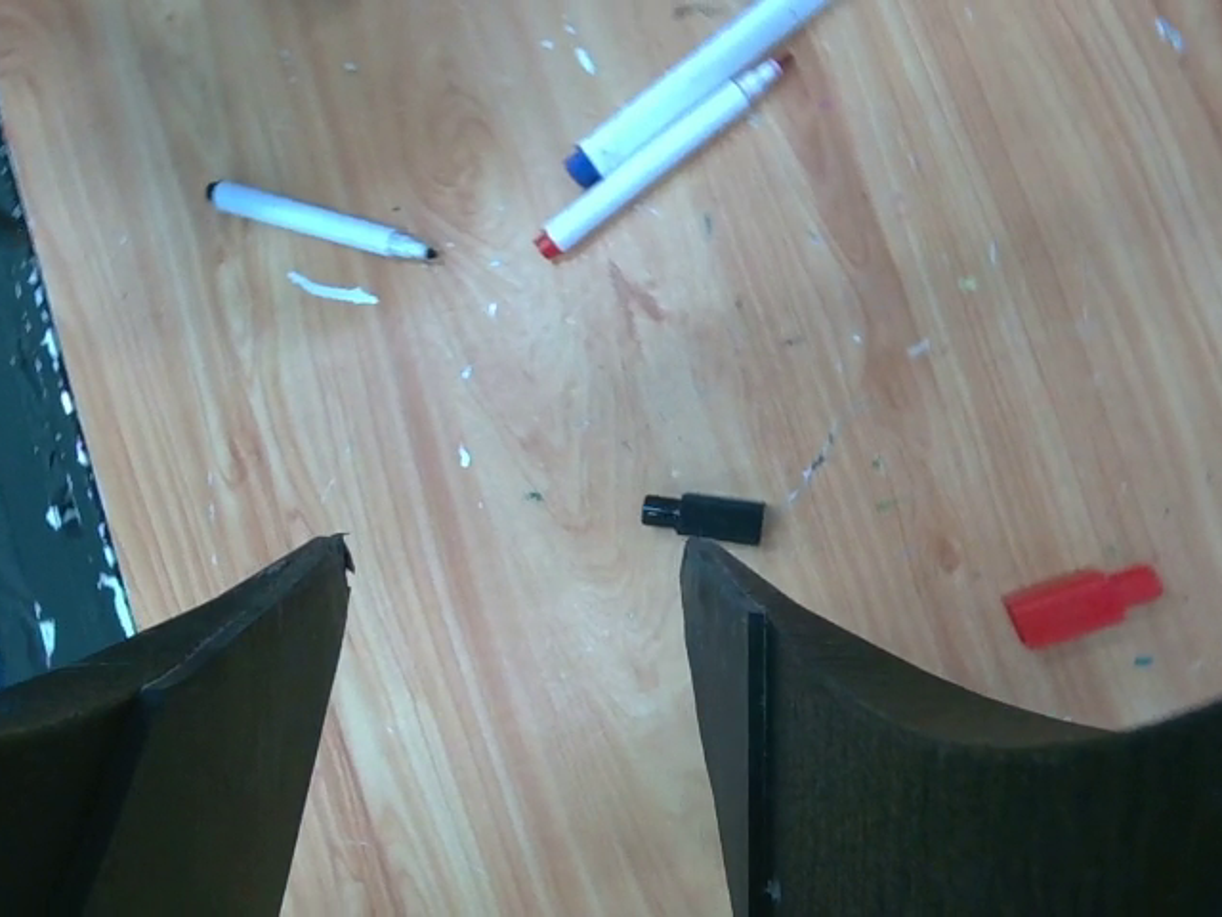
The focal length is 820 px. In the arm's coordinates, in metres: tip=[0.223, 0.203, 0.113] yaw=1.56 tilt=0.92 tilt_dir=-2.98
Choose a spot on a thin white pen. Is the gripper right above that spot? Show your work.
Thin white pen: at (312, 220)
Where the gripper would land: (598, 530)
Gap right in the image ~ -0.091 m
Gap up in the image ~ 0.098 m
Image right, in the arm's axes = (cos(yaw), sin(yaw)) = (cos(1.56), sin(1.56)) = (0.011, 1.000)
Image up, in the arm's axes = (-sin(yaw), cos(yaw)) = (-1.000, 0.011)
Move = gap right * image right + gap up * image up = -0.091 * (0.011, 1.000) + 0.098 * (-1.000, 0.011) = (-0.099, -0.090) m
Target = tip + move = (0.223, 0.203) + (-0.099, -0.090) = (0.124, 0.113) m
Distance to move = sqrt((-0.099)**2 + (-0.090)**2) = 0.134 m
Lined up (within 0.02 m)? 0.134 >= 0.02, so no
